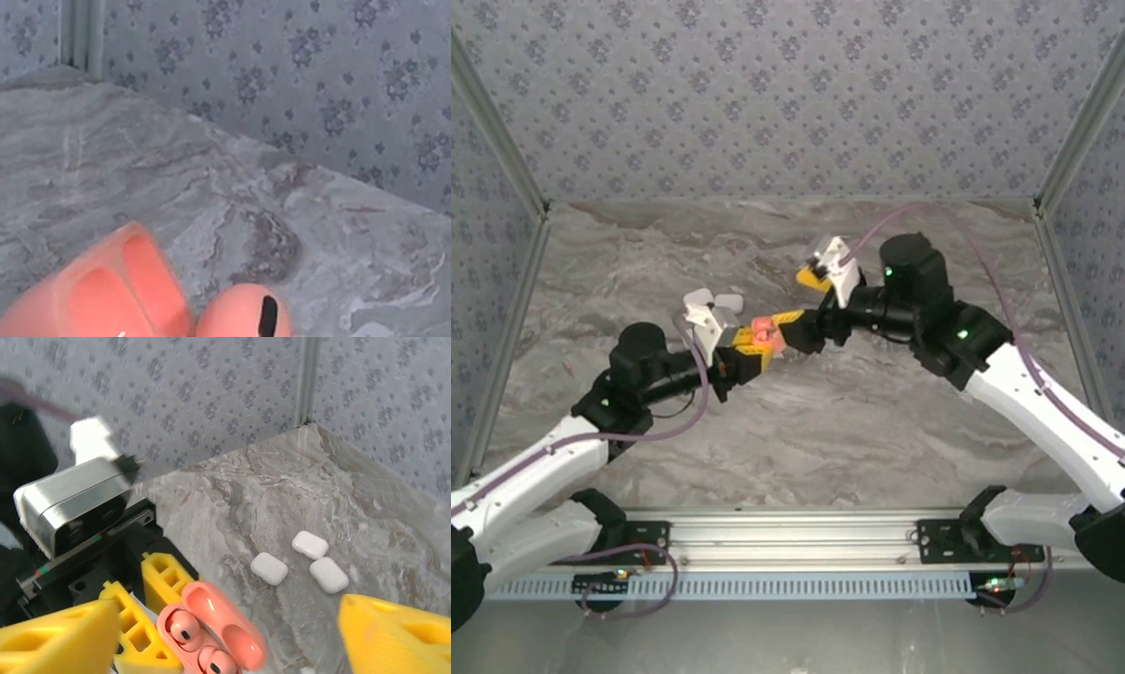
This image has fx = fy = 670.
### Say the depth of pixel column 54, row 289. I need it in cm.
6.4 cm

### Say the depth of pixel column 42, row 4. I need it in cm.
84.3 cm

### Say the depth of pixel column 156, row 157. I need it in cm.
68.6 cm

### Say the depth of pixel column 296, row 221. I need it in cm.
62.3 cm

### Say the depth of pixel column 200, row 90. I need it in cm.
85.9 cm

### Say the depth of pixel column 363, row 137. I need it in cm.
77.3 cm

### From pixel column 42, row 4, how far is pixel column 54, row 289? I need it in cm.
83.4 cm

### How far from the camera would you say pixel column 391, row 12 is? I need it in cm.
71.3 cm

